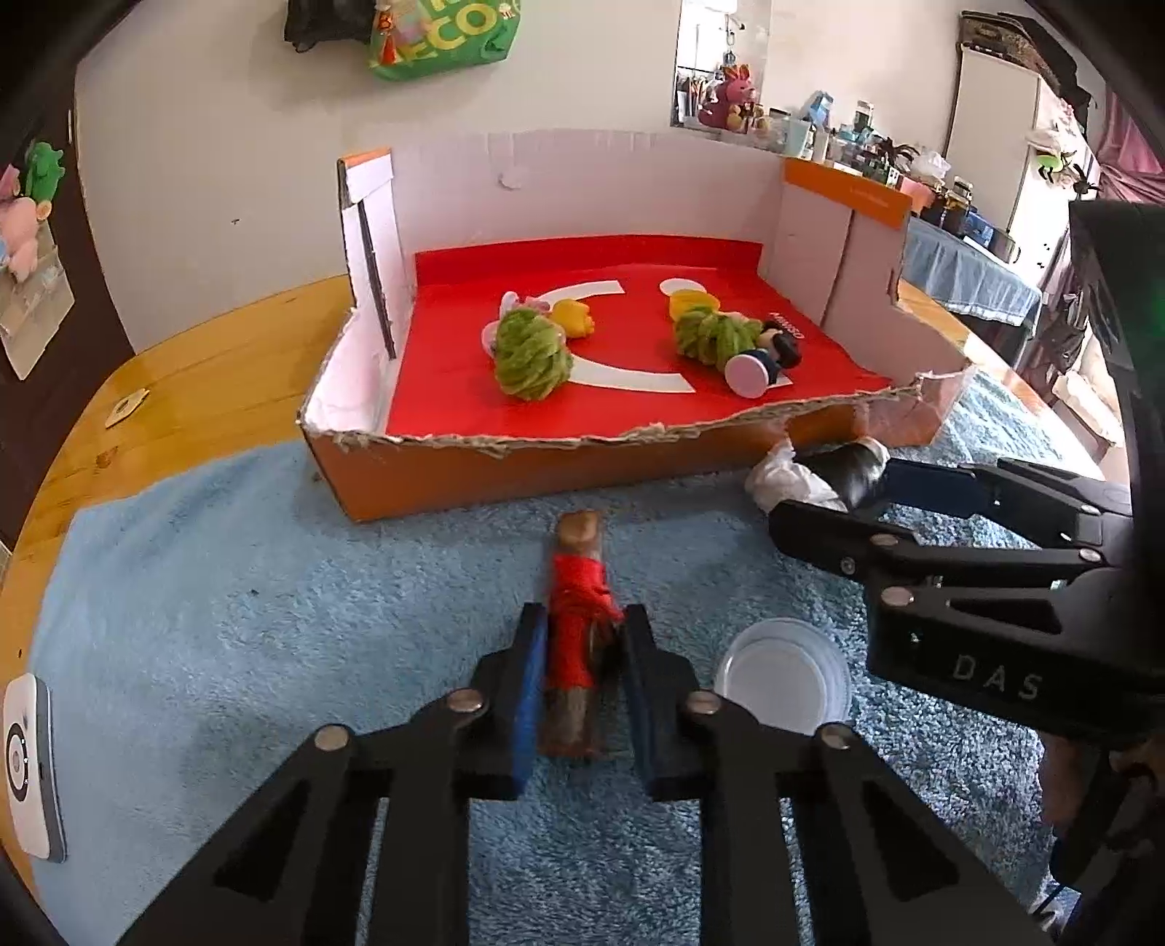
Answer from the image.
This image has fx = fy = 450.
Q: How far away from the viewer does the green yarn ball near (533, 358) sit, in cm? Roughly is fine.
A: 17
